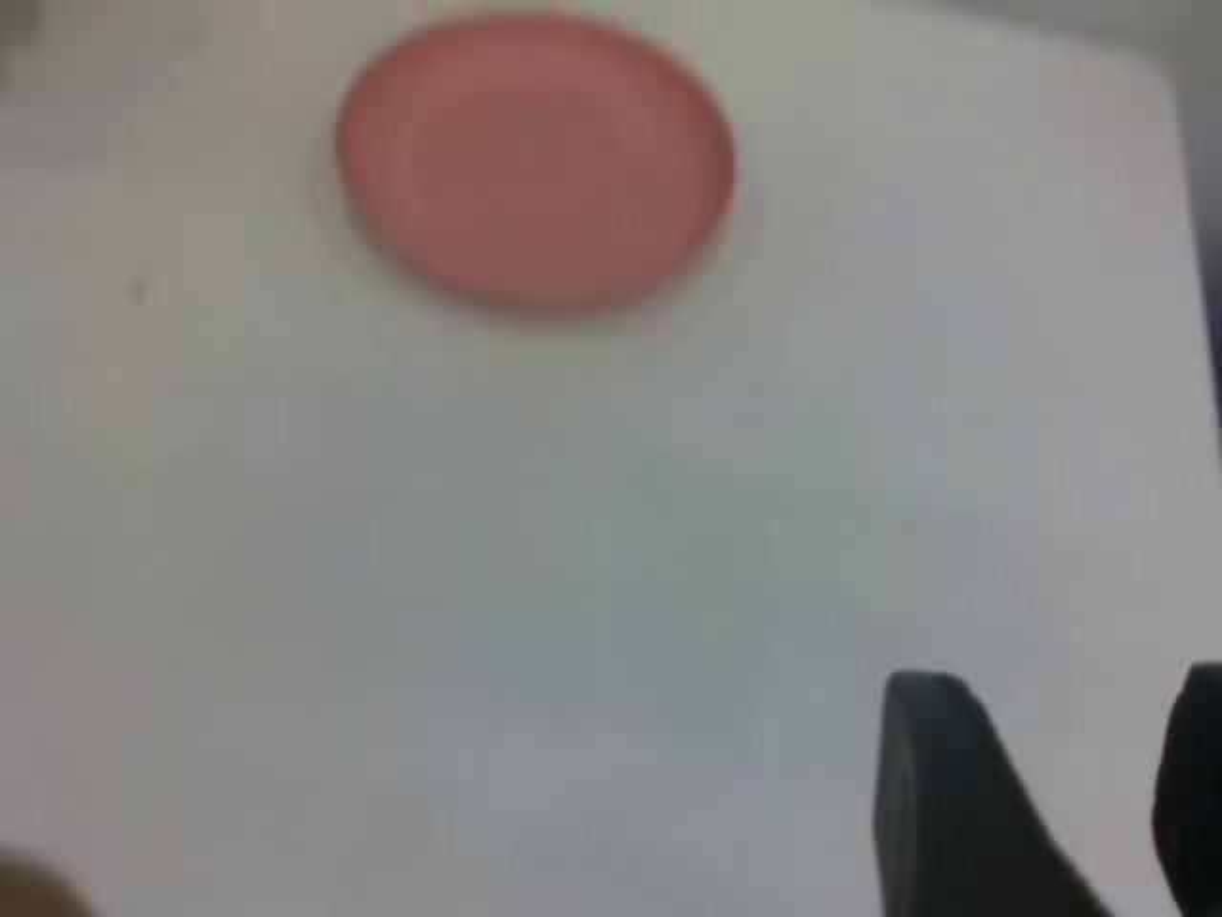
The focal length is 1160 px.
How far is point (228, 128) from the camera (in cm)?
60.7
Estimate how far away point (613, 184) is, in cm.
61.0
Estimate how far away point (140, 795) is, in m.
0.428
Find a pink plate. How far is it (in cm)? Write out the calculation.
Location: (537, 161)
Opposite edges: (338, 162), (734, 162)
Size in pixels = 734 - 338 = 396 px
Physical size ≈ 20.4 cm
Distance from the camera = focal length · physical size / size in pixels = 1160 · 20.4 / 396 = 59.8 cm
